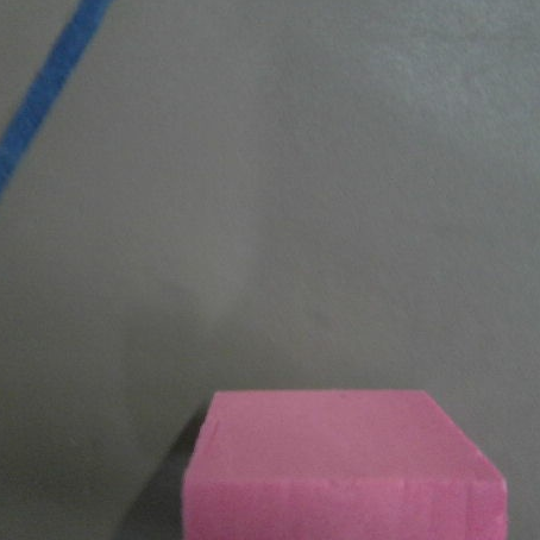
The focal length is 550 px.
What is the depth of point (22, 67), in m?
0.203
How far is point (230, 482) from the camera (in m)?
0.110
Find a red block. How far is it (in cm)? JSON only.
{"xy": [345, 470], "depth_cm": 11.5}
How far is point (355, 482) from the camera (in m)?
0.111
